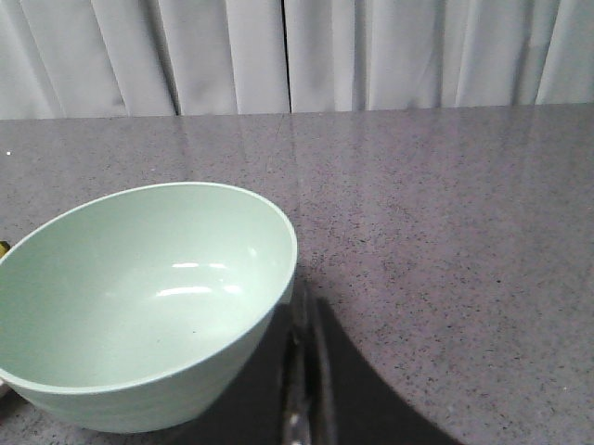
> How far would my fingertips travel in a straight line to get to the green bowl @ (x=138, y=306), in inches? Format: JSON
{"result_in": 11.6}
